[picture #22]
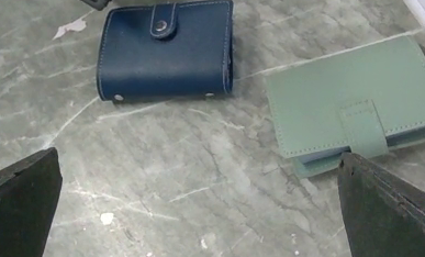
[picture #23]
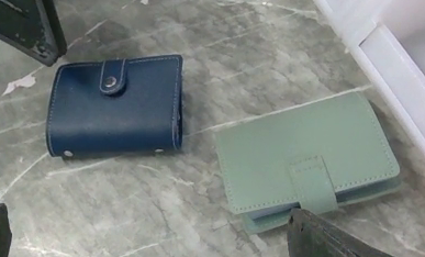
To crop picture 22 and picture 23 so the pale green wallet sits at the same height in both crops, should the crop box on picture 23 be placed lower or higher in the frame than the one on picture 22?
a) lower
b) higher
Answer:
a
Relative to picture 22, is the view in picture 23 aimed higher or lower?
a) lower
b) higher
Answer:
b
